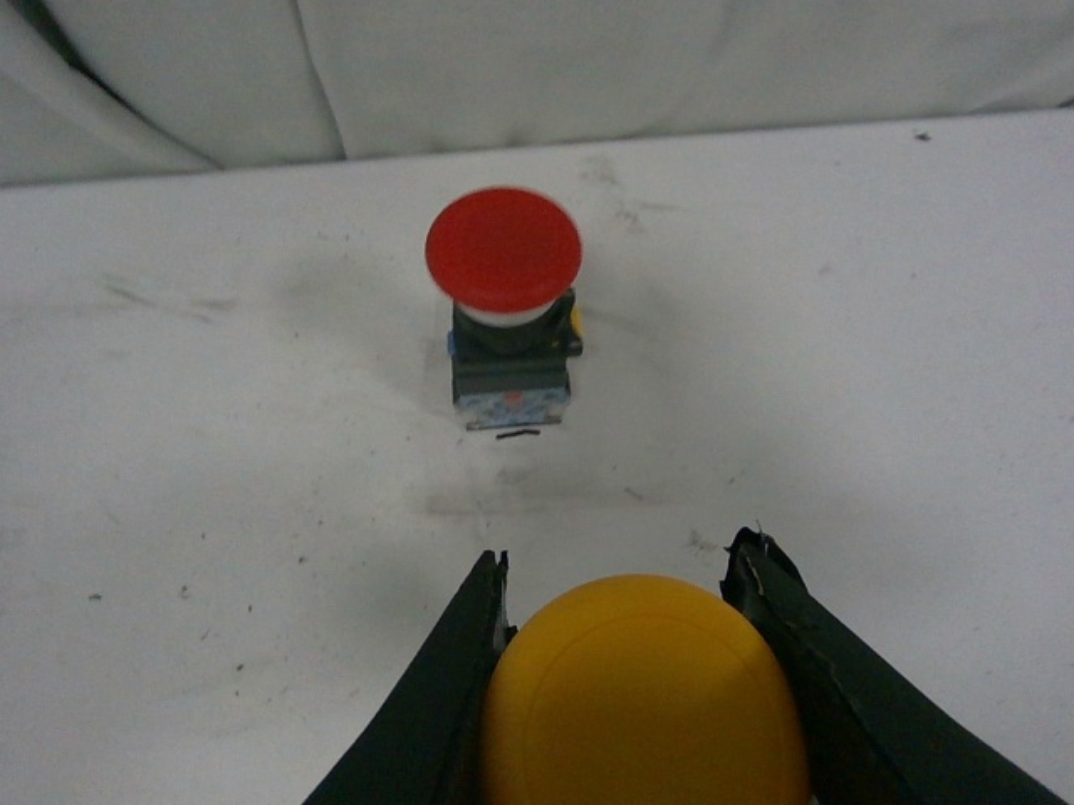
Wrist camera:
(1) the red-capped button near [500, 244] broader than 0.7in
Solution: Yes
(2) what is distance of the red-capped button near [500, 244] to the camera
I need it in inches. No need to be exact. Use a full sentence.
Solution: From the viewpoint of this photo, the red-capped button near [500, 244] is 7in away.
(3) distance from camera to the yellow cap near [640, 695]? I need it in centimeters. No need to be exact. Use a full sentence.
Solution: The range from the camera to the yellow cap near [640, 695] is 7cm.
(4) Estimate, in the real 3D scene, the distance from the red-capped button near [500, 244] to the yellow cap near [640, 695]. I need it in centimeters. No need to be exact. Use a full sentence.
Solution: Measured point to point, the red-capped button near [500, 244] and the yellow cap near [640, 695] are 12cm apart.
